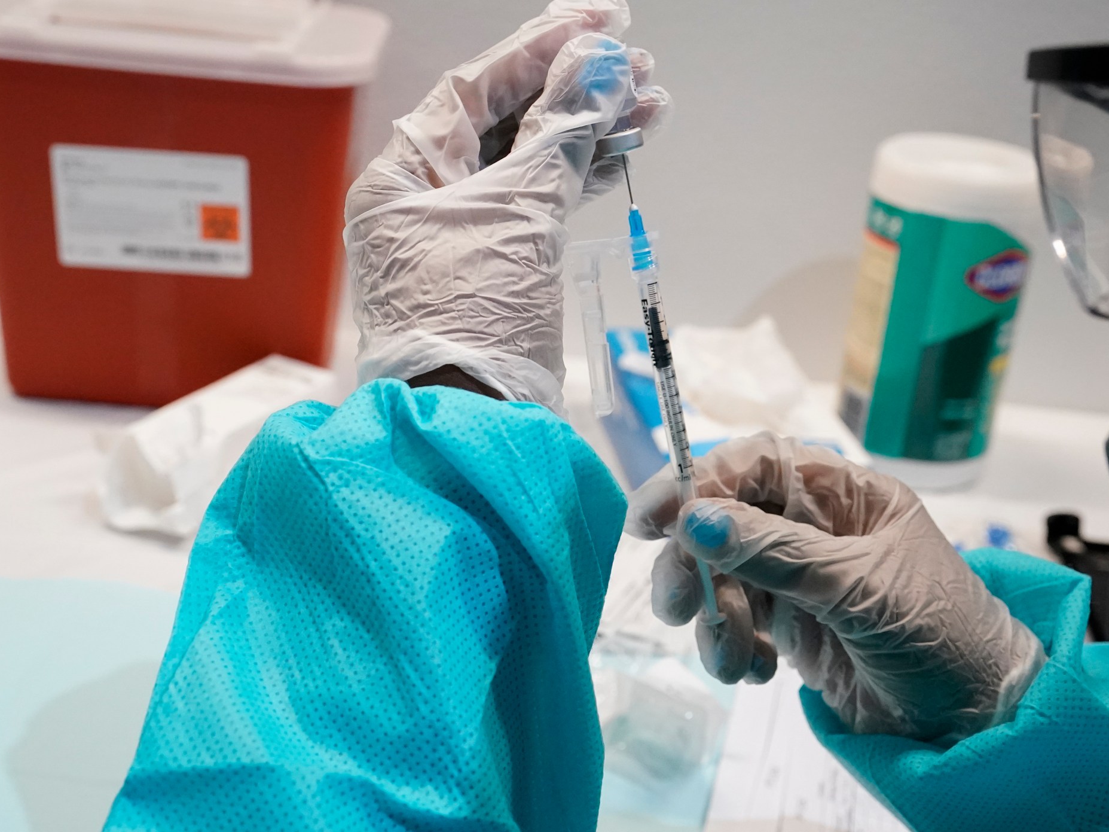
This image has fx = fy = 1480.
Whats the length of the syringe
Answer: 0.151 m.
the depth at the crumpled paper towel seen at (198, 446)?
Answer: 0.688 m.
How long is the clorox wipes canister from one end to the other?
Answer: 0.181 m.
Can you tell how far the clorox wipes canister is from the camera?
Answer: 0.757 m.
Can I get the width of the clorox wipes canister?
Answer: 0.082 m.
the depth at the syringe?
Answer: 0.483 m.
